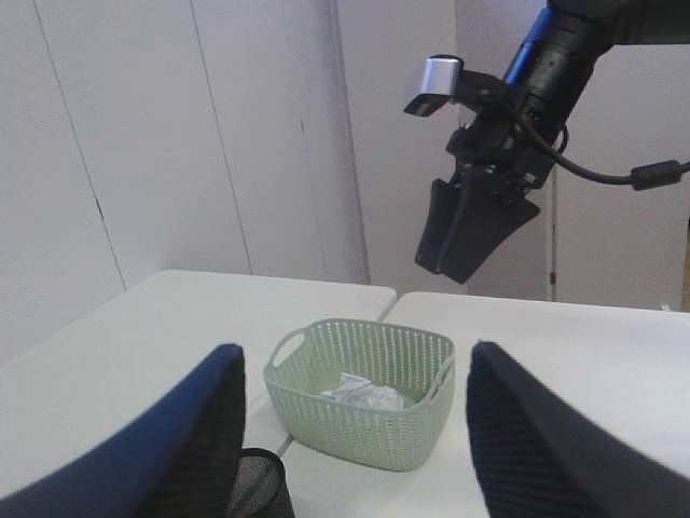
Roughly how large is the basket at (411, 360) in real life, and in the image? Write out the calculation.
Actual span ≈ 21.7 cm
Edges: (264, 371), (450, 408)
Apparent span = √((450 − 264)² + (408 − 371)²) = 190 px
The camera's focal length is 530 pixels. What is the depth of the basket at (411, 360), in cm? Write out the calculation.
Distance = focal length × actual span ÷ apparent span = 530 × 21.7 ÷ 190 = 60.5 cm
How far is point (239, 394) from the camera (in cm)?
11.4
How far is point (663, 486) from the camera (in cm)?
6.7
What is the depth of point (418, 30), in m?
1.784
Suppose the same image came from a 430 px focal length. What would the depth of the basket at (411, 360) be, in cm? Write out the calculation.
Distance = focal length × actual span ÷ apparent span = 430 × 21.7 ÷ 190 = 49.1 cm
